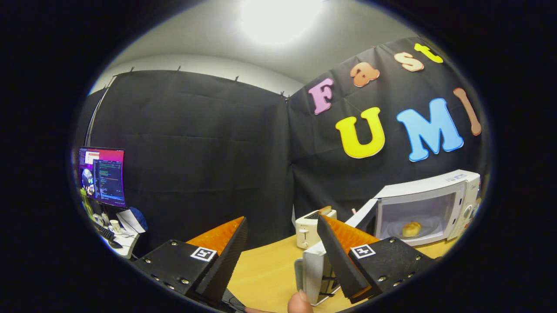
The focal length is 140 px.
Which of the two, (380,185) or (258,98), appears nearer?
(380,185)

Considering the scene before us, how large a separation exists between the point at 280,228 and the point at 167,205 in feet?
2.54

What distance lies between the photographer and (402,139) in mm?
510

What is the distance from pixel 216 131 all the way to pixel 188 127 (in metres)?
0.20

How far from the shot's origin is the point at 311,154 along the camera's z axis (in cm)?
100.2

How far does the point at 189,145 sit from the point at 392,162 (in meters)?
1.11

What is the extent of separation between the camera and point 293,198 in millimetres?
1051

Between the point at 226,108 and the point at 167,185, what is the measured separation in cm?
71.4

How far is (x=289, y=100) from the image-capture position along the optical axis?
129.4 cm

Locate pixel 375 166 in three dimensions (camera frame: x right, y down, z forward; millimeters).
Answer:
(492, 26, 639)

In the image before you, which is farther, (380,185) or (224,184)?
(224,184)

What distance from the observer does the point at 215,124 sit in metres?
0.83

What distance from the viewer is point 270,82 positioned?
170.0 cm

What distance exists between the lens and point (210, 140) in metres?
0.79

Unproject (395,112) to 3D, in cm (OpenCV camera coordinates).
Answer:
(59.9, -30.0, 53.2)

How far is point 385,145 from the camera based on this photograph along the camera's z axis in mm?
597

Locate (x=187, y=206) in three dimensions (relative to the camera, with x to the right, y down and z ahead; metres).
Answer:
(-0.525, 0.284, 0.626)

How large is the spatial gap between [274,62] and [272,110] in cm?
132.7

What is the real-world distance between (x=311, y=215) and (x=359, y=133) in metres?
0.58

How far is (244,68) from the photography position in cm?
148.5

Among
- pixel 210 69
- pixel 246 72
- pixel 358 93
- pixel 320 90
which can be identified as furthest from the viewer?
pixel 246 72

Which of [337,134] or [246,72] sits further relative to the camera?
[246,72]

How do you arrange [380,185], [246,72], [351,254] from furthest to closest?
[246,72]
[380,185]
[351,254]
